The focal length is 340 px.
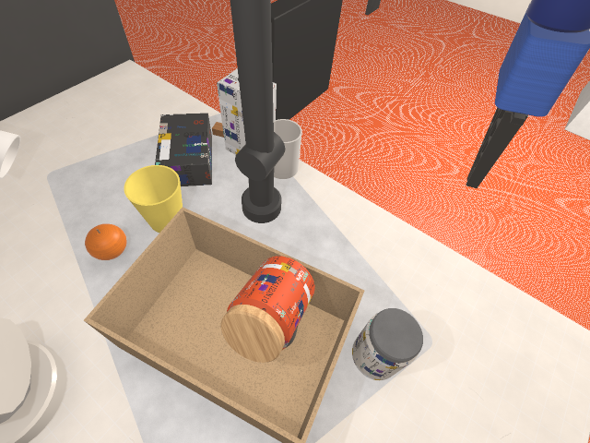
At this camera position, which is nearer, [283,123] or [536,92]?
[536,92]

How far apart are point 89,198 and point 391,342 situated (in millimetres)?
610

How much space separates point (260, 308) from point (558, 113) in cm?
275.3

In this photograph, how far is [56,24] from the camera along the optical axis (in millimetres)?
772

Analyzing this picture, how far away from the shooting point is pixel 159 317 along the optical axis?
0.546m

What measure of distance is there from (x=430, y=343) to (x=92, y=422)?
50.6 centimetres

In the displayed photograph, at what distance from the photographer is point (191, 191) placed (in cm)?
70.1

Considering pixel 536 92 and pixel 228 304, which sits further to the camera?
pixel 228 304

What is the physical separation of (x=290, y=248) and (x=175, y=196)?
223 millimetres

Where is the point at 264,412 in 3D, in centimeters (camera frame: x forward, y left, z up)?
(48.1, 4.3, -26.7)

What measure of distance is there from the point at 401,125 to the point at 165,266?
1910mm

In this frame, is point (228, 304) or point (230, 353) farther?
point (228, 304)

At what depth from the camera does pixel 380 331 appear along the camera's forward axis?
1.450 ft

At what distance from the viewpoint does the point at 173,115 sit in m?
0.737

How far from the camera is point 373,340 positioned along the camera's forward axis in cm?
43.7

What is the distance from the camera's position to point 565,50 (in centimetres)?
25.6

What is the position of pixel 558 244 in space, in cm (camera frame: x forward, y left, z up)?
(167.5, -128.7, -11.0)

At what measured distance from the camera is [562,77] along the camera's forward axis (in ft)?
0.883

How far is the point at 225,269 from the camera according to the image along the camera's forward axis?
60.3cm

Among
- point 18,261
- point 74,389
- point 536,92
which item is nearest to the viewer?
point 536,92

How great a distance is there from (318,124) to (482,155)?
178.3 cm

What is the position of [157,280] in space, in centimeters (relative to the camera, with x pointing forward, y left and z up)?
(53.7, 21.6, -9.2)

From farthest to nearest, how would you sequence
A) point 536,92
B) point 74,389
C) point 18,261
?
point 18,261 > point 74,389 > point 536,92
